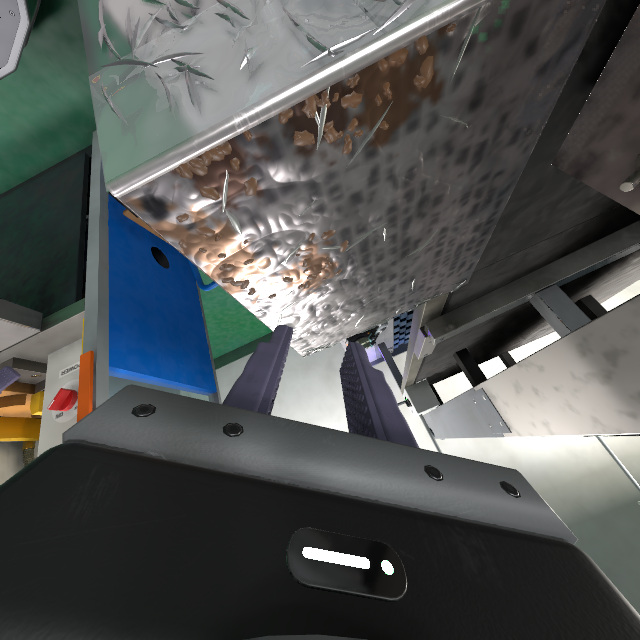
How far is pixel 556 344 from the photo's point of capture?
41.2cm

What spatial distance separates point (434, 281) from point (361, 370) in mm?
254

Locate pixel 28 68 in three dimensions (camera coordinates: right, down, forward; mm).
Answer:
(-872, -753, 808)

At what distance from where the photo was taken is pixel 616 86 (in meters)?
0.157

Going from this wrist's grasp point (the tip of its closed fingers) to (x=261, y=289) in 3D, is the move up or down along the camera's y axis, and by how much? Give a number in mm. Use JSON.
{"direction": "up", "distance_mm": 47}

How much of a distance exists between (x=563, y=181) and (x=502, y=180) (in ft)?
0.390

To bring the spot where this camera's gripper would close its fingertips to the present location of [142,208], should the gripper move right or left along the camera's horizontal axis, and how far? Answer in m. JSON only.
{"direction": "left", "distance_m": 0.091}

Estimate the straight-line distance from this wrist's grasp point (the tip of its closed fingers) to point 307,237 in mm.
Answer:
85

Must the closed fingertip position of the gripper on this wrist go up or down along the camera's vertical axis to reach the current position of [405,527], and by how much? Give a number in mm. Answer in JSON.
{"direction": "down", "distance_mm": 18}

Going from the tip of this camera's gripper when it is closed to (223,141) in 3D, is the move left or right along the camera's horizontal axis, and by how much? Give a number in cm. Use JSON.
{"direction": "left", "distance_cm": 4.4}

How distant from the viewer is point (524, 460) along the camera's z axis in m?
1.872

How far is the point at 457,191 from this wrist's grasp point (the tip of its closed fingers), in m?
0.172

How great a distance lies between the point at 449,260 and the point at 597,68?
17.0 centimetres

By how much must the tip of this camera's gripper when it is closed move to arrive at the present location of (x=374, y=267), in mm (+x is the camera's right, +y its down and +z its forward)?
(57, -73, 86)

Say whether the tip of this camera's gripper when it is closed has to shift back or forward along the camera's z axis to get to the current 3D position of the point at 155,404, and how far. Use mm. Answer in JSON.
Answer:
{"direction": "back", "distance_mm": 120}

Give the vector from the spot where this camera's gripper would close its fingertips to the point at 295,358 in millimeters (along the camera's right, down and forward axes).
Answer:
(-232, 347, 2393)

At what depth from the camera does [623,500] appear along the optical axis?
1.681m

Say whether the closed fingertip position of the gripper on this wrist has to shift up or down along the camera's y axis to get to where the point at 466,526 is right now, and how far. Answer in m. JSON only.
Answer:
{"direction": "down", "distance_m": 0.021}

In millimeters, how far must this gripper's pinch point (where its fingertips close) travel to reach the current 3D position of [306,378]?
2353

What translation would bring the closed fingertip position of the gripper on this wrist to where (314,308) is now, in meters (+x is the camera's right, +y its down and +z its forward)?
(-0.004, -0.033, 0.112)
